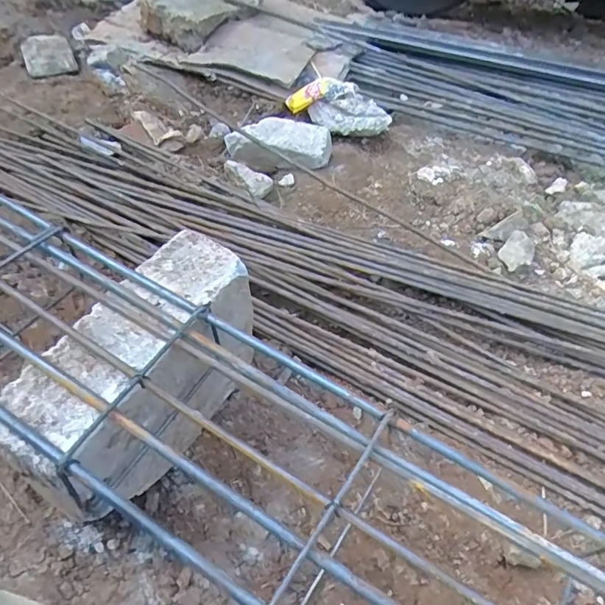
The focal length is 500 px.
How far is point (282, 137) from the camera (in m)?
0.980
